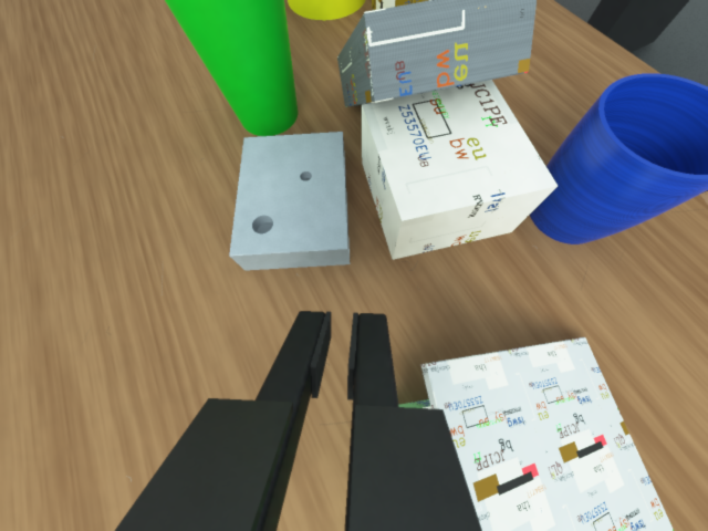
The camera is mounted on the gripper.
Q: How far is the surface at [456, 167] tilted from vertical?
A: 90°.
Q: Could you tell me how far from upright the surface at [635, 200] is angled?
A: 1°.
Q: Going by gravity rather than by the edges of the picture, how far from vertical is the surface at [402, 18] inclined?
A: 39°.
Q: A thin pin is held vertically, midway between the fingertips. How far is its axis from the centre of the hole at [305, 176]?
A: 11 cm.
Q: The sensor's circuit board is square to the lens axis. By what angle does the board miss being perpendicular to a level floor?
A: 68°.
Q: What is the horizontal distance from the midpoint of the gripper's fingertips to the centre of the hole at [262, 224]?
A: 9 cm.
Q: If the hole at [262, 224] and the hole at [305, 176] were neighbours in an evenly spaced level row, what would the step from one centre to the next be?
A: 5 cm.
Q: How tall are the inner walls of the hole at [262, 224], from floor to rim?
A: 1 cm.
